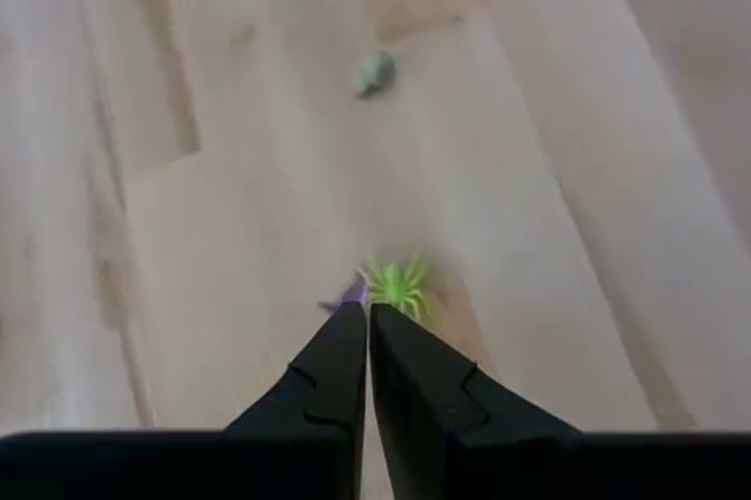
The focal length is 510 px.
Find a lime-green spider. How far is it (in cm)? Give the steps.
Position in the image: (395, 281)
Endpoints: (368, 290), (426, 288)
Size in pixels = √((426 - 368)² + (290 - 288)²) = 58 px
Physical size ≈ 2.2 cm
Depth = focal length × physical size / size in pixels = 510 × 2.2 / 58 = 19.3 cm
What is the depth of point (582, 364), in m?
0.174
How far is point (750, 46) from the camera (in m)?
0.173
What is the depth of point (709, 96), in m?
0.174
